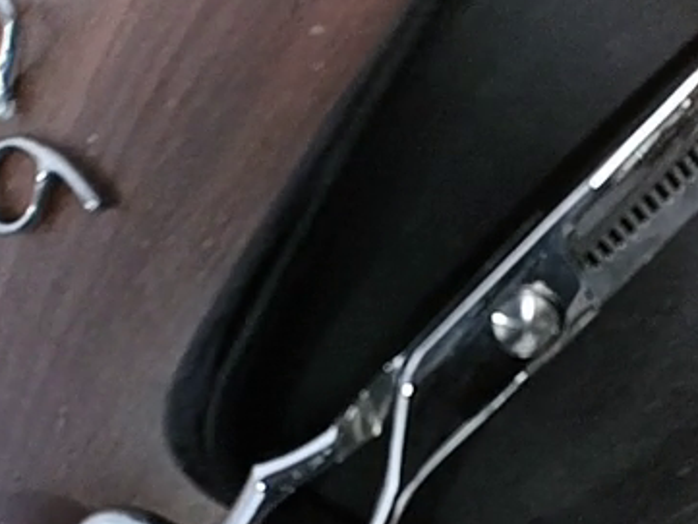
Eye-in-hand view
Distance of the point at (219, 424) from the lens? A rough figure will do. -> approx. 12 centimeters
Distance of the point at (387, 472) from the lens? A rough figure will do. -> approx. 10 centimeters
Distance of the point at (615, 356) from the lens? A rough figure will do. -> approx. 9 centimeters
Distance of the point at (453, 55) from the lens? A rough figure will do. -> approx. 10 centimeters
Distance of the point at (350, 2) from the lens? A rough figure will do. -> approx. 11 centimeters
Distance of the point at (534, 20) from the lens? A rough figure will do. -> approx. 10 centimeters
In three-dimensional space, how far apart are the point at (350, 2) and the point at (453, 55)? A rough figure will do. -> approx. 2 centimeters
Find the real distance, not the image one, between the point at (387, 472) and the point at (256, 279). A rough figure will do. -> approx. 4 centimeters
